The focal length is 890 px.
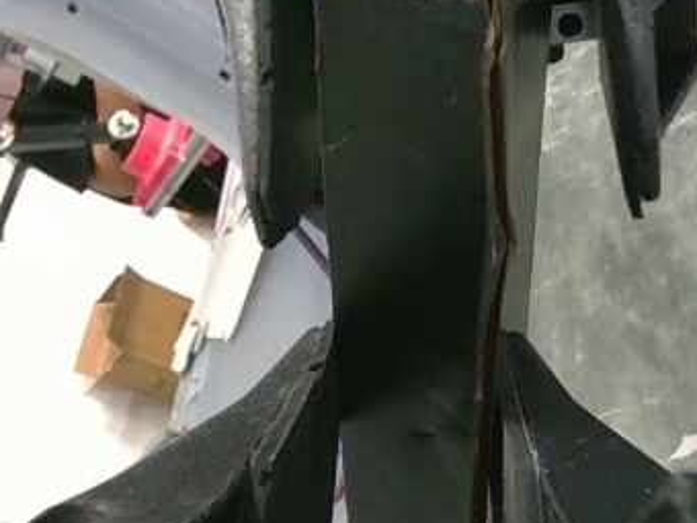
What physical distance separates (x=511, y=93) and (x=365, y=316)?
0.04 m

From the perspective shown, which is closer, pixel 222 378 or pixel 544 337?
pixel 544 337

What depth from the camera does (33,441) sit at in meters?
2.99

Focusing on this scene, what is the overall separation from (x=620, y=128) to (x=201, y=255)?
335.2 centimetres

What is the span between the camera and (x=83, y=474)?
301.0 centimetres

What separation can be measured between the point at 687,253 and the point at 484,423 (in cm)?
33.5

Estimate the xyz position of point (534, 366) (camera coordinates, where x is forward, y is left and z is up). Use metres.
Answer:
(0.120, -0.025, -0.014)

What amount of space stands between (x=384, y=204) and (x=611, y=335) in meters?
0.36

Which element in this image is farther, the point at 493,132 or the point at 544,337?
the point at 544,337

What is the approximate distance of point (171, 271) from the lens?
3371 mm

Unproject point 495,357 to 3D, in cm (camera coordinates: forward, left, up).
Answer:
(12.3, -2.1, -1.3)

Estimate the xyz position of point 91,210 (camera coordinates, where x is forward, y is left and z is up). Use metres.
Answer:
(3.362, 0.921, 0.190)

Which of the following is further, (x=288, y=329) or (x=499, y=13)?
(x=288, y=329)

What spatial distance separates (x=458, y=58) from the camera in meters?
0.10

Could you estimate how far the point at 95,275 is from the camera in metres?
3.27

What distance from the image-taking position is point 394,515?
14.5 cm

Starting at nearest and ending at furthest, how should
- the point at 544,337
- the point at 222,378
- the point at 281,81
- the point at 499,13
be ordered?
the point at 499,13
the point at 281,81
the point at 544,337
the point at 222,378

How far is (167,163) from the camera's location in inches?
62.78

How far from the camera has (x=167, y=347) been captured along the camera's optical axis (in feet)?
9.80

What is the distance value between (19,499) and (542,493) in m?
3.10

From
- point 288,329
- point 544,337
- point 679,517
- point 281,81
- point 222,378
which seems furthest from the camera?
point 222,378

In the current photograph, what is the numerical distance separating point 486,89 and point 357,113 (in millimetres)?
18

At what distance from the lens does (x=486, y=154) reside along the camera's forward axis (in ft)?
0.36
